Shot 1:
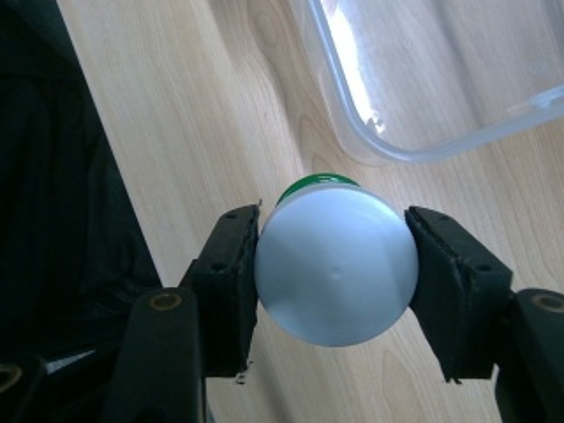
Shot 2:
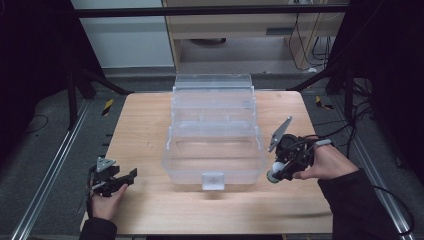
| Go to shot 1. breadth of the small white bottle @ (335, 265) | 1.5 inches |
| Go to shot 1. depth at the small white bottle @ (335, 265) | 3.4 inches |
